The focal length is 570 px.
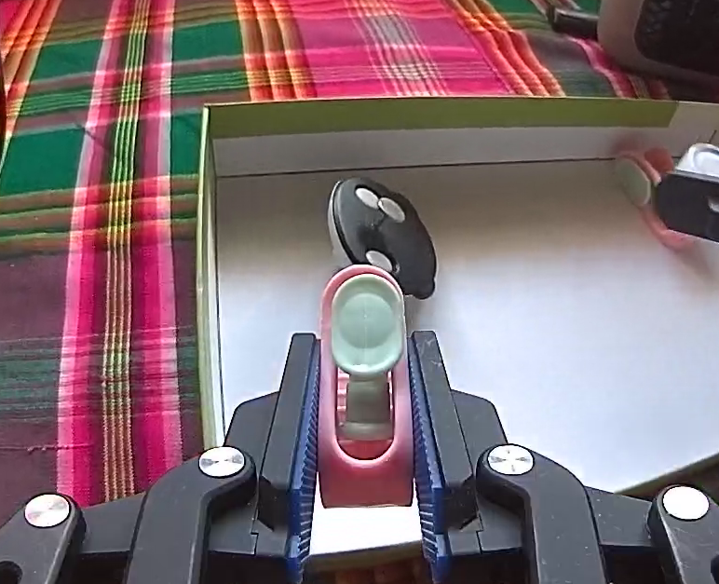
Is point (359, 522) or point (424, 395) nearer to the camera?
point (424, 395)

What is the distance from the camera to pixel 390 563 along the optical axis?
0.470 ft

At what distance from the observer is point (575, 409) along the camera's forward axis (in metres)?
0.172

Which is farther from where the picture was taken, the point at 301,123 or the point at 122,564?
the point at 301,123

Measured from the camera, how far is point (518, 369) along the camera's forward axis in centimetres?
17.9

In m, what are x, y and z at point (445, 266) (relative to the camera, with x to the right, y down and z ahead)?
(0.030, -0.008, 0.198)

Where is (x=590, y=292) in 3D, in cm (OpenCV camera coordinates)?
(8.4, 0.2, 19.9)

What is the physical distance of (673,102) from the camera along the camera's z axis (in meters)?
0.216

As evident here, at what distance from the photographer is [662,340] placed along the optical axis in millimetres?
189

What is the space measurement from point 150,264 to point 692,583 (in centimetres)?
17.9

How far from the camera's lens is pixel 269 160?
0.207m

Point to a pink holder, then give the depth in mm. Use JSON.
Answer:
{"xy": [366, 410], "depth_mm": 108}

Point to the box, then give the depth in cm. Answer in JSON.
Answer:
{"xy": [268, 121], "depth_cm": 19.2}

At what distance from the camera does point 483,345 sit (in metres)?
0.182

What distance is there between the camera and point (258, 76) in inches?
9.82

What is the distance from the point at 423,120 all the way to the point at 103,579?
0.594ft

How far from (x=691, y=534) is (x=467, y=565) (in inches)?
1.21

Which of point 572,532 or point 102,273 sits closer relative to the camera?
point 572,532

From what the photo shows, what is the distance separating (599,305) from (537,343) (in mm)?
31
